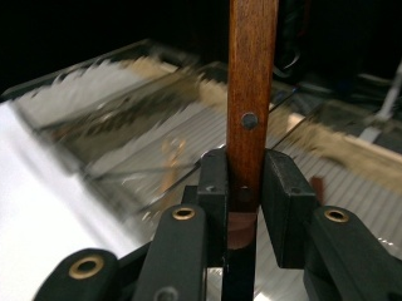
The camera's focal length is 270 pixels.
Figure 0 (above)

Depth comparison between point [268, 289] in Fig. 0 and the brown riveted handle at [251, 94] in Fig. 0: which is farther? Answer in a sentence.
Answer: Point [268, 289] in Fig. 0 is more distant.
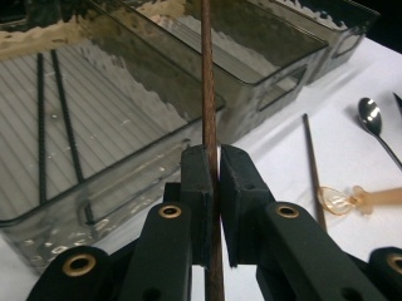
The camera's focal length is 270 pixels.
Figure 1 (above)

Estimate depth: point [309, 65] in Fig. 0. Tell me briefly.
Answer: 178.9 cm.
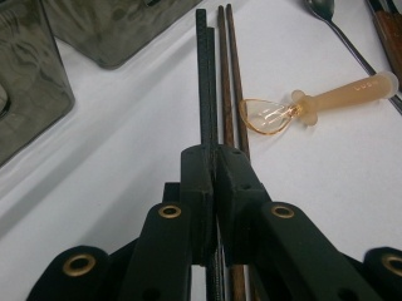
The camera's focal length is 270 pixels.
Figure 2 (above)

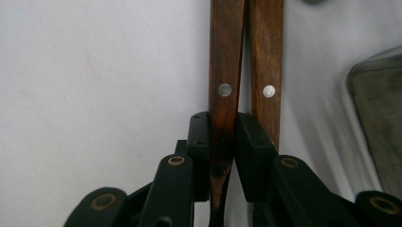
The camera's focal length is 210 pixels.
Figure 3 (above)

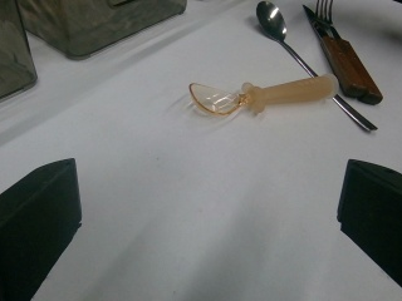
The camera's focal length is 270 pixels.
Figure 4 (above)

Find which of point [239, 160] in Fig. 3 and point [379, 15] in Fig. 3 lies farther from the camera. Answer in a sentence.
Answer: That would be point [379, 15] in Fig. 3.
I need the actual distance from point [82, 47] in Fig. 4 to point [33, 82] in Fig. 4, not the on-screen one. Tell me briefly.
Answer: Close to 4.5 cm.
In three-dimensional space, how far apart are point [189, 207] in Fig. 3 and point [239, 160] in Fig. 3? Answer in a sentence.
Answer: That's roughly 3.9 cm.
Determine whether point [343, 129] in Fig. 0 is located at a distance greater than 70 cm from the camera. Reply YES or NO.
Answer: NO
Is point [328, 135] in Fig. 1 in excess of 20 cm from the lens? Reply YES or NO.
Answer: YES
